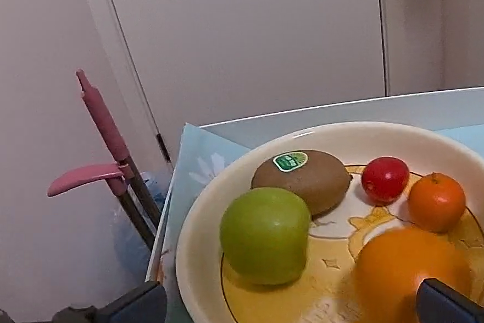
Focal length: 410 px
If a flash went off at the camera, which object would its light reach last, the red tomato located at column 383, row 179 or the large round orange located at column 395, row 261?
the red tomato
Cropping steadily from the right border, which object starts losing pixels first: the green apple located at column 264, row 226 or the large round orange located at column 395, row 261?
the large round orange
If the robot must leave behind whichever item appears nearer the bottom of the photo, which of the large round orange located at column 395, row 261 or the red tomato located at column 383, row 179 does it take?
the red tomato
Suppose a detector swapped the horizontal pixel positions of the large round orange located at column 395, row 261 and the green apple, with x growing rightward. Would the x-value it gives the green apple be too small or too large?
too large
